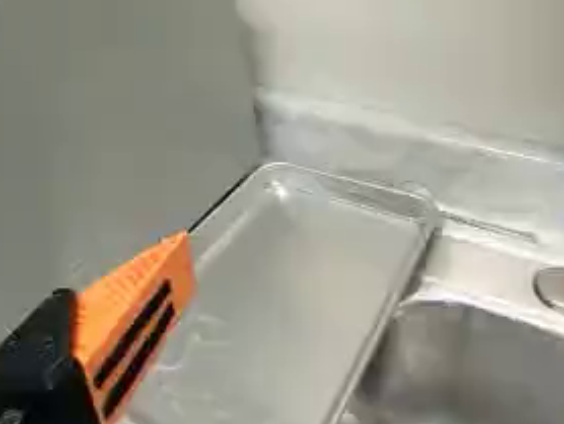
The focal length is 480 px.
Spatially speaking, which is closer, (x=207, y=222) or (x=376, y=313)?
(x=376, y=313)

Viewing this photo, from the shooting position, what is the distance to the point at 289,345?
450mm

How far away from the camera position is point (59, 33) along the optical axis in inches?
13.86

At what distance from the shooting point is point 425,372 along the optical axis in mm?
502

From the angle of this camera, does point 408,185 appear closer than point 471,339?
No

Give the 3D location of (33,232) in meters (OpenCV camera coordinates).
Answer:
(-0.173, 0.011, 0.391)

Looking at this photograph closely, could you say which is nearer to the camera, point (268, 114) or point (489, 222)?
point (489, 222)

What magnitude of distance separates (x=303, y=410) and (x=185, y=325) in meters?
0.142

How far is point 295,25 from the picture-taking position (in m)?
0.539

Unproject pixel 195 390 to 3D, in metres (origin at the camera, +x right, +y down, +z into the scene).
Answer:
(-0.064, 0.140, 0.435)

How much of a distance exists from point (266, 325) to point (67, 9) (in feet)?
0.997

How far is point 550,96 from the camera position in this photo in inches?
16.87

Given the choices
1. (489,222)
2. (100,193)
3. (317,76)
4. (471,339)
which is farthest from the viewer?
(317,76)

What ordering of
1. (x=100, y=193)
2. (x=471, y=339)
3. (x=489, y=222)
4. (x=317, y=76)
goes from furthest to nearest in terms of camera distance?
1. (x=317, y=76)
2. (x=489, y=222)
3. (x=471, y=339)
4. (x=100, y=193)

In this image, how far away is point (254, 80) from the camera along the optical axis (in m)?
0.625

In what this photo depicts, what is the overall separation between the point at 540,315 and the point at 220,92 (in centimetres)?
38.5

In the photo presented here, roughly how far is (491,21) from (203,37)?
28.0cm

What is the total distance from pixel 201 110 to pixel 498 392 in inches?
16.17

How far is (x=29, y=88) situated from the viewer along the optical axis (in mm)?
349

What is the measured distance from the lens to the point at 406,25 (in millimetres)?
464

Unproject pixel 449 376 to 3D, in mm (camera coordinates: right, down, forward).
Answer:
(173, 168, 502)

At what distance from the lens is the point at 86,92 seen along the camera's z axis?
385 mm

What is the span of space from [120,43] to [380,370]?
0.361m
